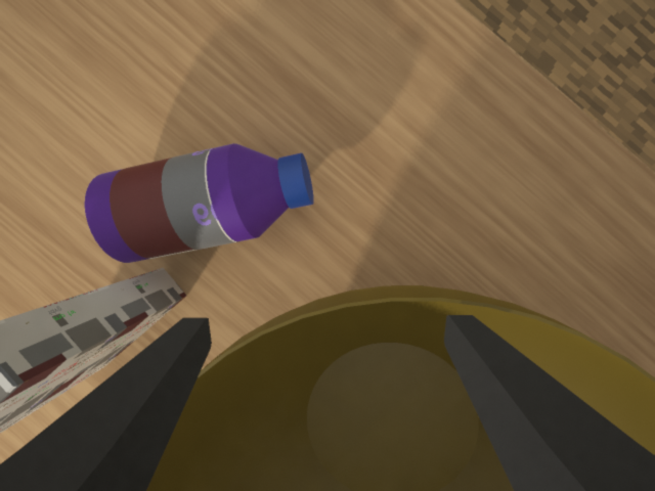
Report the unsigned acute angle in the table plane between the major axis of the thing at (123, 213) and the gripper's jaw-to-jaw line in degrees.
11
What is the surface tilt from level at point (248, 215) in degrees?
46
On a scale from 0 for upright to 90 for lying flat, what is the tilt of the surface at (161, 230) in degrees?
62
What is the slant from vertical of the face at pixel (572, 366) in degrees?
26
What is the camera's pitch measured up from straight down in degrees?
9
